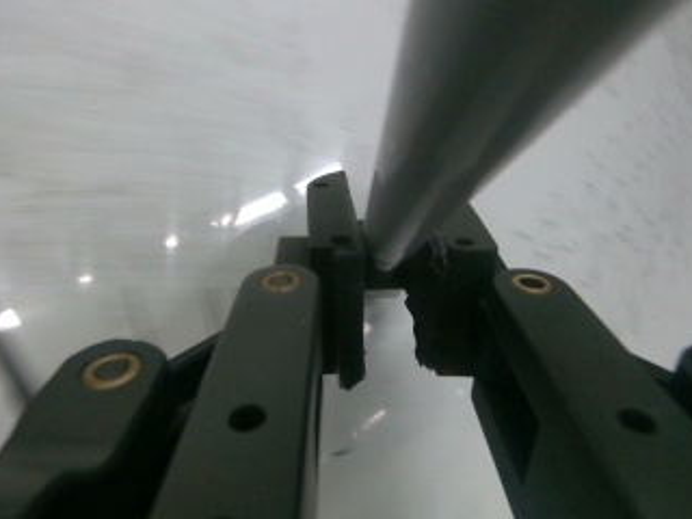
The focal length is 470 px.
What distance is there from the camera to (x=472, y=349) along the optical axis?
9.1 centimetres

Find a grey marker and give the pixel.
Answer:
[474,107]

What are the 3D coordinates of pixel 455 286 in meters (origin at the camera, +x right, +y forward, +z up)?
(0.020, 0.087, -0.005)

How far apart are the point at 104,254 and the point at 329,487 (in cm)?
7.2

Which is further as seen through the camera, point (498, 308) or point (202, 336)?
point (202, 336)

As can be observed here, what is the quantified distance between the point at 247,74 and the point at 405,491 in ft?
0.369

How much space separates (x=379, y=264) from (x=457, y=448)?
0.064 meters

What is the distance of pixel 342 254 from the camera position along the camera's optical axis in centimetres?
8.5

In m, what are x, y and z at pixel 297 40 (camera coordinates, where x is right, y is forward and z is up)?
(-0.013, 0.126, 0.059)

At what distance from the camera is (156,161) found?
0.336 feet

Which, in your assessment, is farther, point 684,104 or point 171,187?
point 684,104

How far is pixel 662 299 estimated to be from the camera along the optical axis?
7.64 inches

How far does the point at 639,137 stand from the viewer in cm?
20.7

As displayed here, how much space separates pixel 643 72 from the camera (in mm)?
220

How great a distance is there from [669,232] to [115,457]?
23.2 cm

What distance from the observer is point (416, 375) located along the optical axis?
0.125 meters

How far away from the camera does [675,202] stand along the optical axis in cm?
21.4

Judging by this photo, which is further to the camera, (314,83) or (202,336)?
(314,83)
